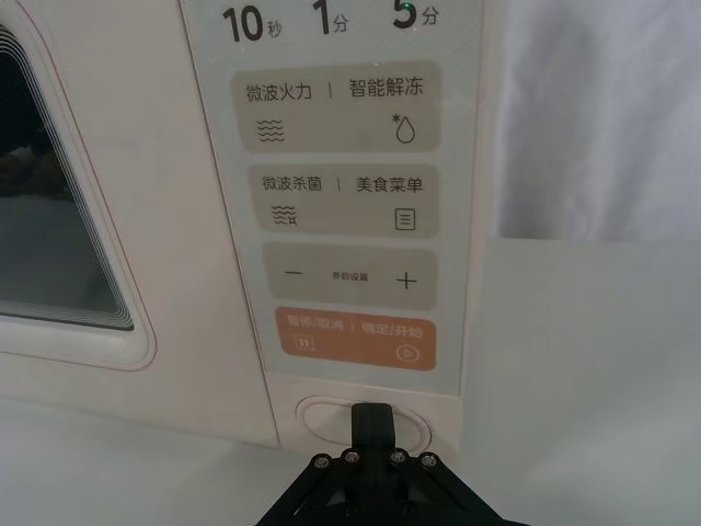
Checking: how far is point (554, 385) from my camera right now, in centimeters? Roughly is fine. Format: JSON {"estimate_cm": 25}
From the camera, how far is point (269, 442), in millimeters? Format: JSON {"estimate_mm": 202}
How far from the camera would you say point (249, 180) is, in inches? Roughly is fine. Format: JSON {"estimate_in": 5}
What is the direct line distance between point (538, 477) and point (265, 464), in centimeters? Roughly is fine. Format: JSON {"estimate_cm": 13}
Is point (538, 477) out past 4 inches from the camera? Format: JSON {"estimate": true}
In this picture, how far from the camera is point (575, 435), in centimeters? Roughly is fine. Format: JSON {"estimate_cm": 22}
